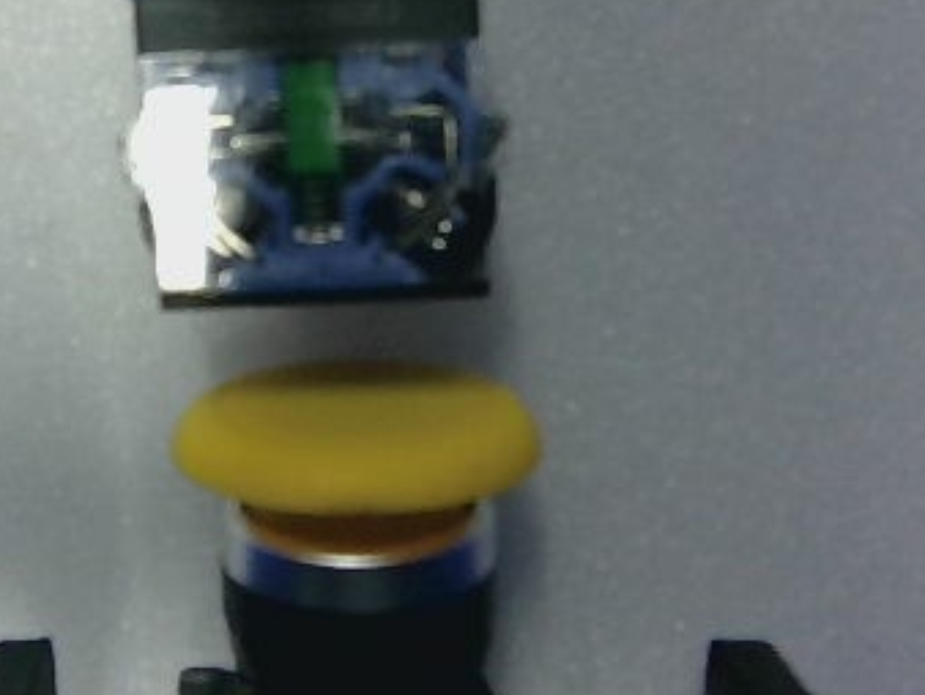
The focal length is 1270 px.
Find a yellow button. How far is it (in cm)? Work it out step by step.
Position in the image: (348, 436)
Edges: (176, 439), (537, 439)
Apparent size = 537 - 176 = 361 px
True size: about 3.9 cm
Distance from the camera = focal length * true size / apparent size = 1270 * 3.9 / 361 = 13.7 cm
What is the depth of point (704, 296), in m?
0.153
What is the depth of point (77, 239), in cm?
15.4
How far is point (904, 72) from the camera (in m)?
0.148
